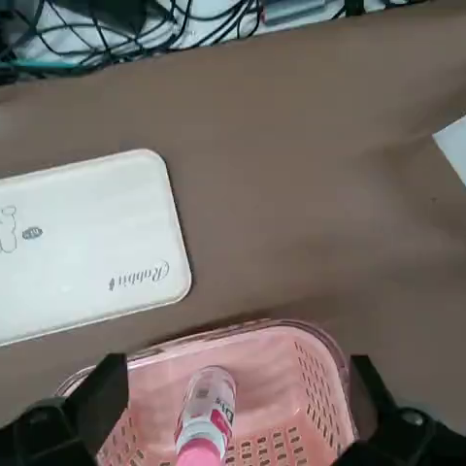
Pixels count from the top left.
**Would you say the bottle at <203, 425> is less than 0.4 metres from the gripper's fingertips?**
yes

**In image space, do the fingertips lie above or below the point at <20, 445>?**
above

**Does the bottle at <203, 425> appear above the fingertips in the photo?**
no

